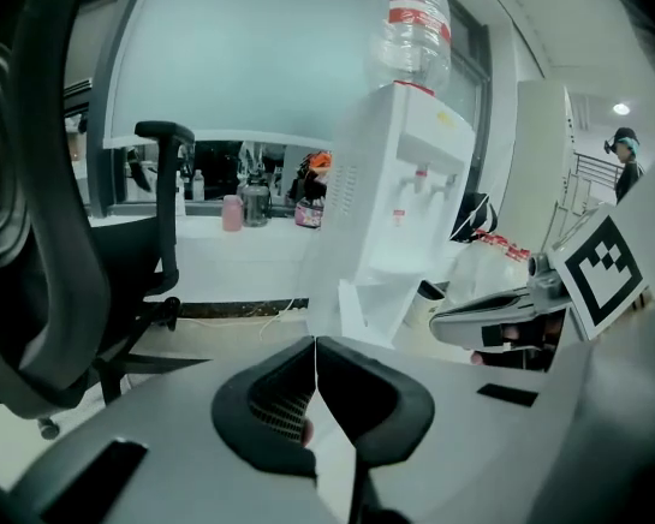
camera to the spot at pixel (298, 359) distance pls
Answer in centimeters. Depth: 8.8 cm.
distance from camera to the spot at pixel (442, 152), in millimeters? It's about 327 mm away.
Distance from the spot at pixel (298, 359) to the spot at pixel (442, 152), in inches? Looks like 18.3 in.
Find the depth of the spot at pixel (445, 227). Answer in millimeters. It's 453 mm away.
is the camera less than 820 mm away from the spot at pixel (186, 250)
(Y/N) Y
